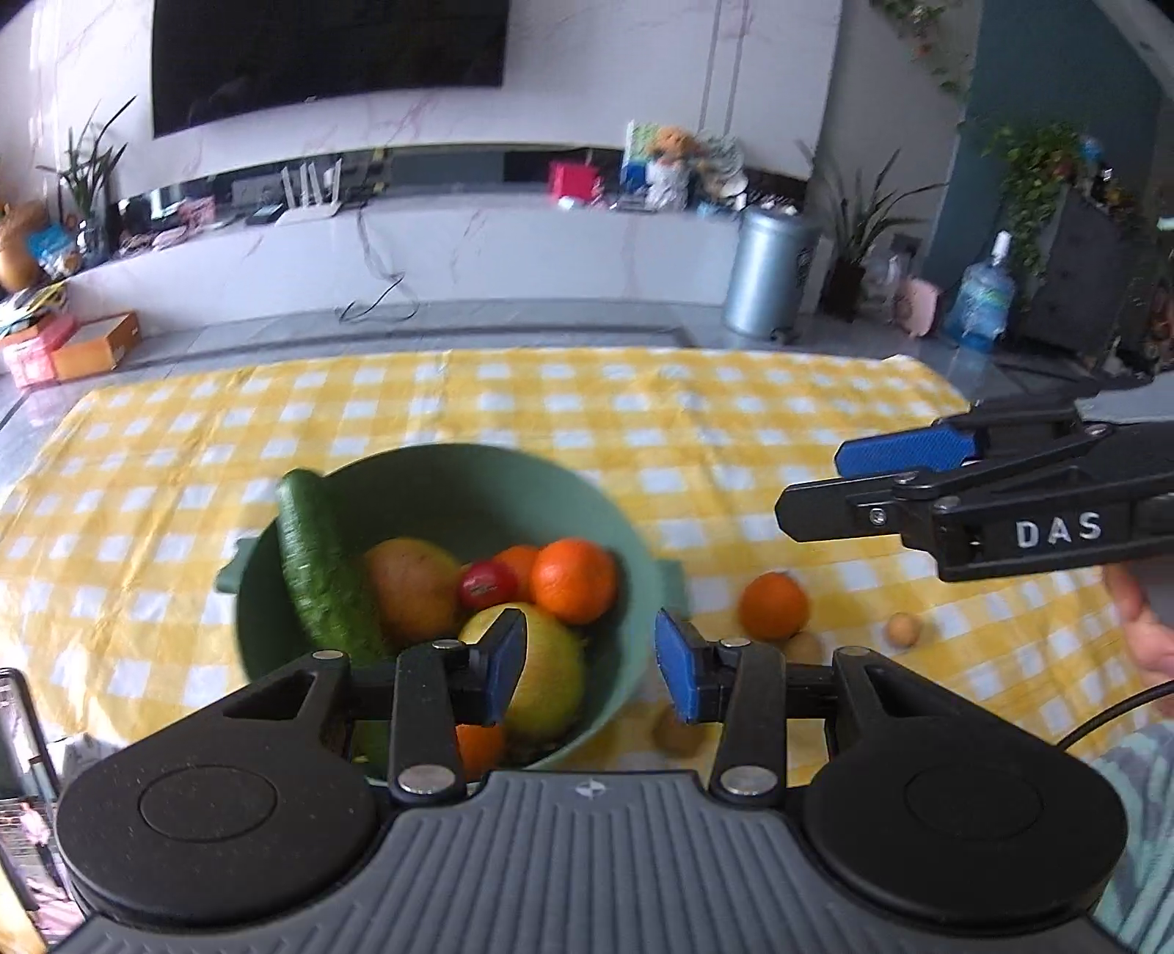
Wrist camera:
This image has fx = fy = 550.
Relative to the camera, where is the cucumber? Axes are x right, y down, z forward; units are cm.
[-11.5, 4.8, 22.3]
